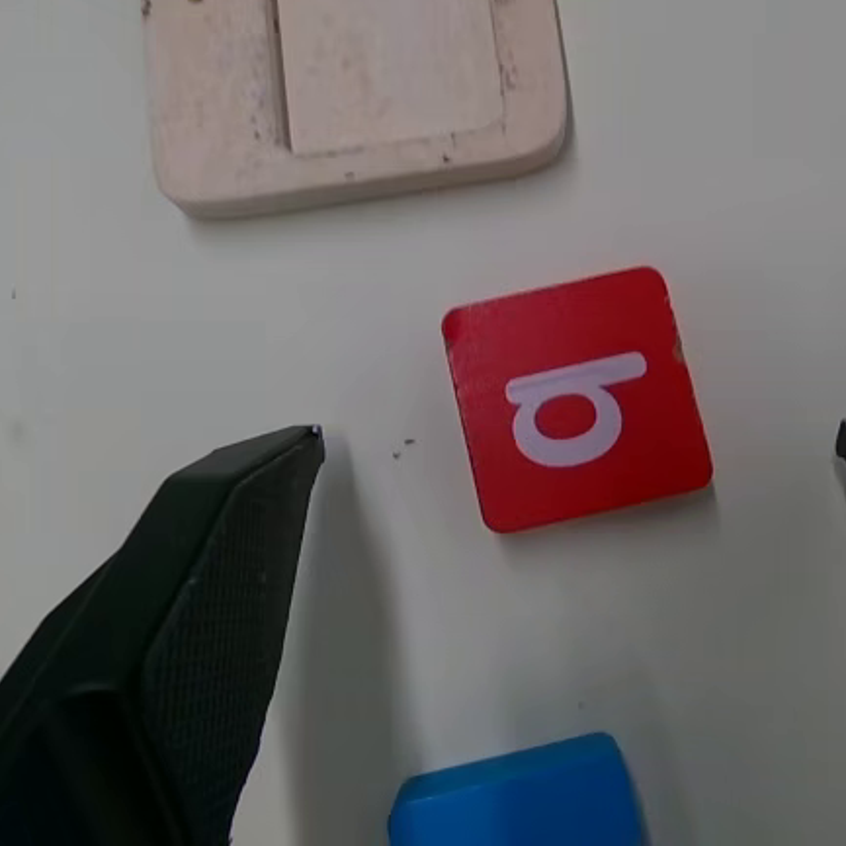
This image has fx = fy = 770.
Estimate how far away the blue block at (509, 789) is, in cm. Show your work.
Actual size ≈ 3.4 cm
Opposite edges: (401, 789), (635, 789)
Size in pixels = 635 - 401 = 234 px
Depth = focal length × actual size / size in pixels = 770 × 3.4 / 234 = 11.2 cm
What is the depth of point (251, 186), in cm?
12.3
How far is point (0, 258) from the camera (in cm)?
12.7
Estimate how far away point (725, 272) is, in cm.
12.6
